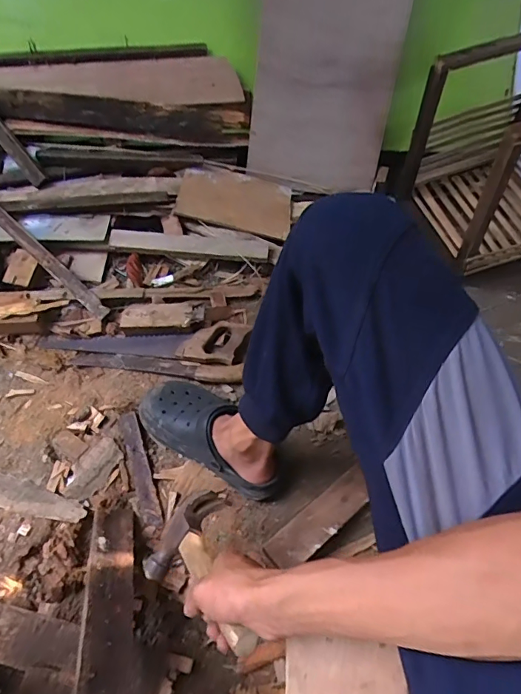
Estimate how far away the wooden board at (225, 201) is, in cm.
108.3
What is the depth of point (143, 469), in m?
0.785
